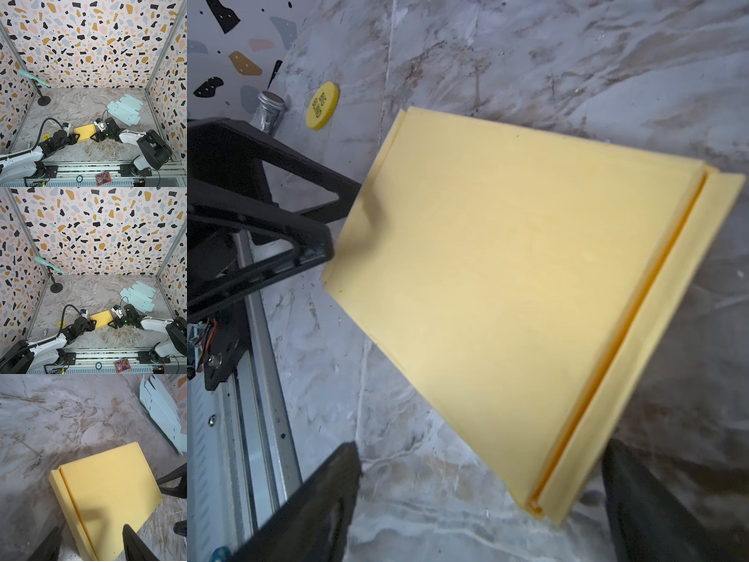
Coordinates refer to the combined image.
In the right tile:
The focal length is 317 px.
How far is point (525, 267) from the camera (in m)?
0.108
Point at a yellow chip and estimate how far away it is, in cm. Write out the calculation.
Position in the image: (322, 105)
Edges: (311, 128), (333, 83)
Size in pixels = √((333 − 311)² + (128 − 83)²) = 50 px
True size ≈ 4.9 cm
Depth = focal length × true size / size in pixels = 317 × 4.9 / 50 = 31.1 cm
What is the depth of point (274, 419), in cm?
24.9
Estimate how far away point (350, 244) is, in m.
0.165
